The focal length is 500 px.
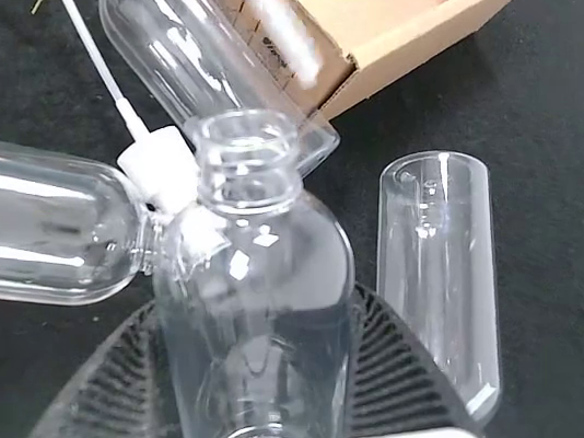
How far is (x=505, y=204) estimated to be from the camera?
0.775 ft

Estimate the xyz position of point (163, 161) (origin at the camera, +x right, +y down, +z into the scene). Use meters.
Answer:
(-0.039, -0.018, 0.150)

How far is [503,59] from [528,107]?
1.15 inches

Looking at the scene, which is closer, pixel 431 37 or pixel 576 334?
pixel 431 37

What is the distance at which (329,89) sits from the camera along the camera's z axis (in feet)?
0.54

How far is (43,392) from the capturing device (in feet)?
0.45

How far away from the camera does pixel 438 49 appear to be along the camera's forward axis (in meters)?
0.23

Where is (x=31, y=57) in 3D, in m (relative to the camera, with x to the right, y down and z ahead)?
(-0.087, -0.054, 0.164)

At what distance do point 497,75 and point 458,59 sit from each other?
0.03m

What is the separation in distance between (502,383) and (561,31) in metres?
0.22

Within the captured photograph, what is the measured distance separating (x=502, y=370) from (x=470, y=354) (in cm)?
5.1

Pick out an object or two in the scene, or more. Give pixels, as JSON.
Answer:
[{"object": "bottle", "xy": [256, 240]}]

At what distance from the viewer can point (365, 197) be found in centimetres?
20.4

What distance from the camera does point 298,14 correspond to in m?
0.16

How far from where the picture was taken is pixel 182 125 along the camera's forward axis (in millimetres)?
166

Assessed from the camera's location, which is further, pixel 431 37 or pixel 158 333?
pixel 431 37

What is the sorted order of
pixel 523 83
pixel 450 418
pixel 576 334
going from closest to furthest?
pixel 450 418
pixel 576 334
pixel 523 83

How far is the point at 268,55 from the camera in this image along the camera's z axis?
167 millimetres
